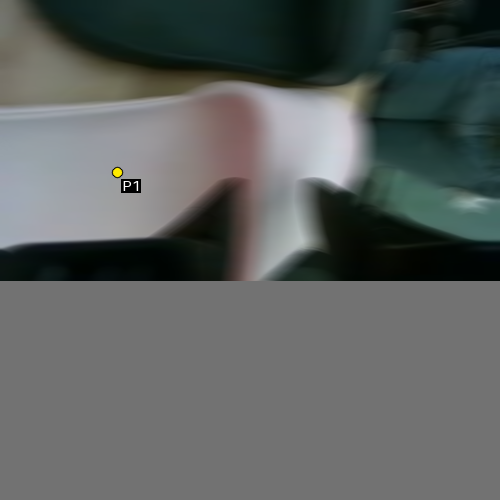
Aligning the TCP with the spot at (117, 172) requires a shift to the left.
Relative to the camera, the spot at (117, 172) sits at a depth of 11 cm.
